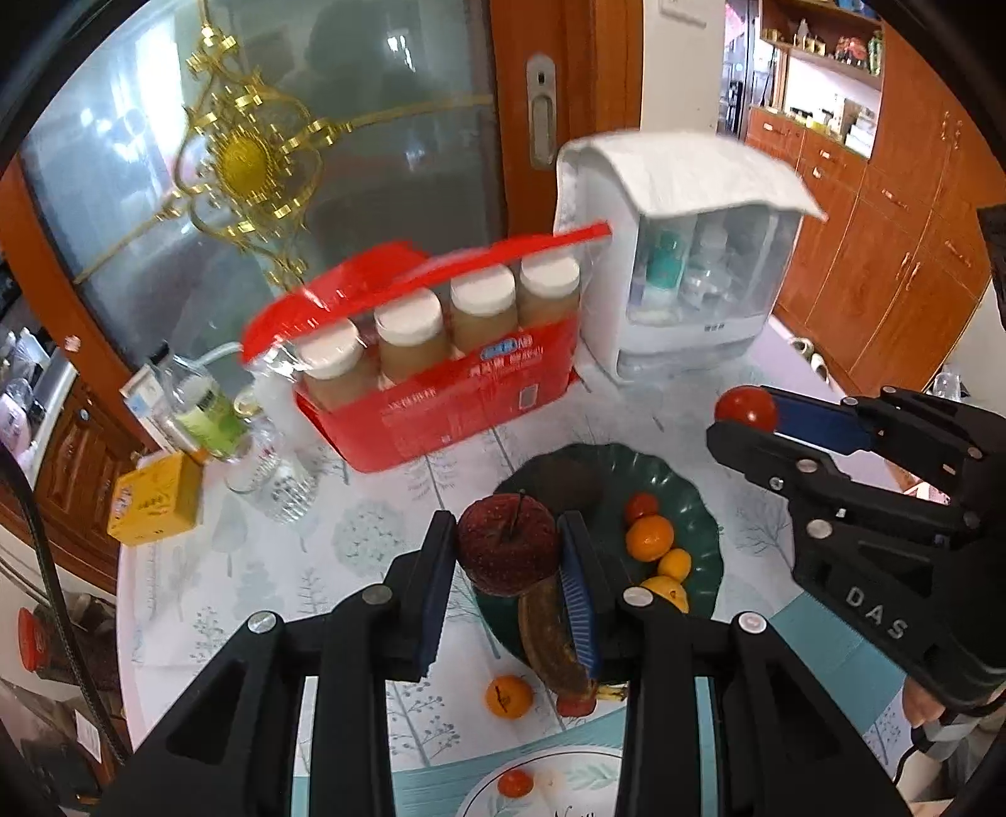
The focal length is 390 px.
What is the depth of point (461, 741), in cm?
25.8
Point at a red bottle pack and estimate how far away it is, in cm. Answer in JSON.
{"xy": [441, 390], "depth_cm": 34.8}
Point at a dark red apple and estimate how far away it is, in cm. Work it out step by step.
Location: (507, 544)
Endpoints: (458, 550), (559, 540)
Span in pixels = sqrt((559 - 458)^2 + (550 - 540)^2) = 101 px
Physical span: about 2.9 cm
Distance = focal length * physical span / span in pixels = 390 * 2.9 / 101 = 11.2 cm
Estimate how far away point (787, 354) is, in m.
0.502
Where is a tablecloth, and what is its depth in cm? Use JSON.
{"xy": [353, 553], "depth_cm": 37.3}
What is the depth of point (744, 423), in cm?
12.5
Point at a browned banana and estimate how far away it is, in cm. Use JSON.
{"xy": [554, 635], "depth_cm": 27.5}
